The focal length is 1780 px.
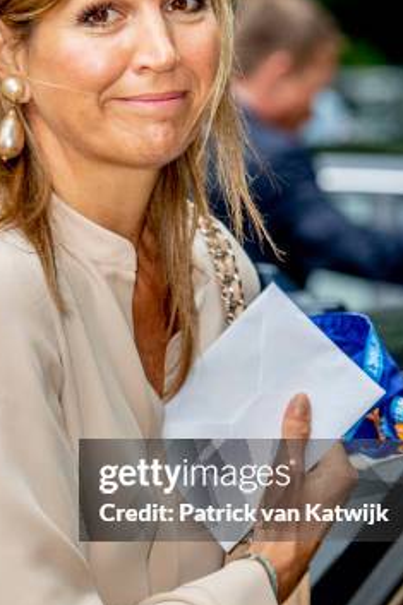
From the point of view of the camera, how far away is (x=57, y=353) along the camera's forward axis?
169cm

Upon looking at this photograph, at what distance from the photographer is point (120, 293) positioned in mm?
1859

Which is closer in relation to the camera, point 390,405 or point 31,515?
point 31,515

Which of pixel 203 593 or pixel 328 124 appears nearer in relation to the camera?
pixel 203 593

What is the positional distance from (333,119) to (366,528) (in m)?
8.09

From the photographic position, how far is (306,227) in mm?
5053

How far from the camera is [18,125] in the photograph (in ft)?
5.97

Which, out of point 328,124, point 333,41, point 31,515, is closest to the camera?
point 31,515

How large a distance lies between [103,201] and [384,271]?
3.41 m

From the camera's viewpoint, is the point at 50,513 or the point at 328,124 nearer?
the point at 50,513

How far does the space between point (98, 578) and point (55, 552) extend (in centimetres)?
15

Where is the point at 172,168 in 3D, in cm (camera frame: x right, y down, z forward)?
(-3, -16, 208)

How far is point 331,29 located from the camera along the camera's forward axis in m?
5.87

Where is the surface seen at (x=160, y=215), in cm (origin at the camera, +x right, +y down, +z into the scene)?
(-5, -10, 204)

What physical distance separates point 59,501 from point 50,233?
292mm

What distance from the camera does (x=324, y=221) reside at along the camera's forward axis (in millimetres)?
5058

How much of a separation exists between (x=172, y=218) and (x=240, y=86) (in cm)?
356

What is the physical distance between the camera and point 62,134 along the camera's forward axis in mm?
1835

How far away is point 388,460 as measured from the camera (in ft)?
6.40

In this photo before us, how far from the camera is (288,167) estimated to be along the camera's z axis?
4.99 m

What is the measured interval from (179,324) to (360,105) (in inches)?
606

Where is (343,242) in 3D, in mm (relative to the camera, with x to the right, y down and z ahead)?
(406, -171, 5106)

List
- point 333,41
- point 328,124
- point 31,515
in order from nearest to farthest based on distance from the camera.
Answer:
1. point 31,515
2. point 333,41
3. point 328,124
